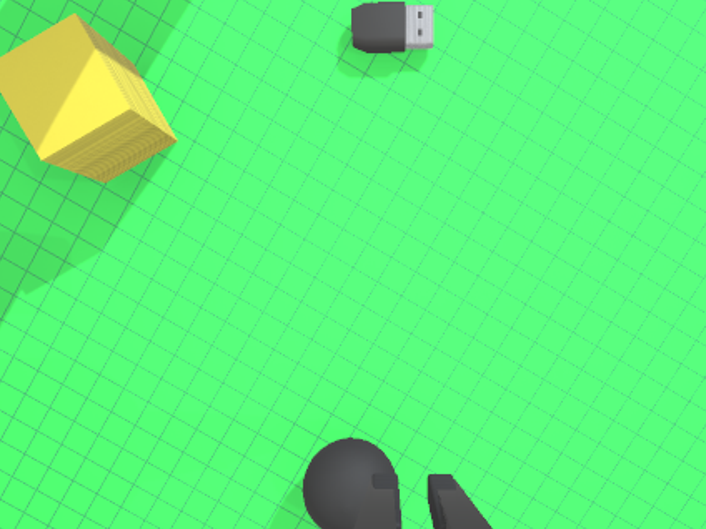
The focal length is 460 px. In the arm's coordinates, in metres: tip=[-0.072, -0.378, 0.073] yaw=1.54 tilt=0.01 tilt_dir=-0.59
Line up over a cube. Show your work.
Cube: pixel (80, 102)
Going straight down, the gripper lands at: (403, 420)
Offset right in the image ≈ -0.121 m
Offset up in the image ≈ 0.126 m
Image right, in the arm's axes = (cos(yaw), sin(yaw)) = (cos(1.54), sin(1.54)) = (0.031, 1.000)
Image up, in the arm's axes = (-sin(yaw), cos(yaw)) = (-1.000, 0.031)
Move = offset right * image right + offset up * image up = -0.121 * (0.031, 1.000) + 0.126 * (-1.000, 0.031) = (-0.130, -0.117) m
Goal = tip + move = (-0.072, -0.378) + (-0.130, -0.117) = (-0.202, -0.495) m
Distance to move = sqrt((-0.130)^2 + (-0.117)^2) = 0.175 m
Lined up before moving (within 0.02 m)? 0.175 >= 0.02, so no
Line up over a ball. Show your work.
Ball: pixel (342, 483)
Going straight down, the gripper lands at: (403, 420)
Offset right in the image ≈ -0.025 m
Offset up in the image ≈ -0.014 m
Image right, in the arm's axes = (cos(yaw), sin(yaw)) = (cos(1.54), sin(1.54)) = (0.031, 1.000)
Image up, in the arm's axes = (-sin(yaw), cos(yaw)) = (-1.000, 0.031)
Move = offset right * image right + offset up * image up = -0.025 * (0.031, 1.000) + (-0.014) * (-1.000, 0.031) = (0.013, -0.025) m
Goal = tip + move = (-0.072, -0.378) + (0.013, -0.025) = (-0.059, -0.403) m
Distance to move = sqrt(0.013^2 + (-0.025)^2) = 0.028 m
Lined up before moving (within 0.02 m)? 0.028 >= 0.02, so no
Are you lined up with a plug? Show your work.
Plug: pixel (392, 27)
Going straight down, the gripper lands at: (403, 420)
Offset right in the image ≈ -0.008 m
Offset up in the image ≈ 0.170 m
Image right, in the arm's axes = (cos(yaw), sin(yaw)) = (cos(1.54), sin(1.54)) = (0.031, 1.000)
Image up, in the arm's axes = (-sin(yaw), cos(yaw)) = (-1.000, 0.031)
Move = offset right * image right + offset up * image up = -0.008 * (0.031, 1.000) + 0.170 * (-1.000, 0.031) = (-0.170, -0.003) m
Goal = tip + move = (-0.072, -0.378) + (-0.170, -0.003) = (-0.242, -0.381) m
Distance to move = sqrt((-0.170)^2 + (-0.003)^2) = 0.170 m
Lined up (within 0.02 m)? 0.170 >= 0.02, so no
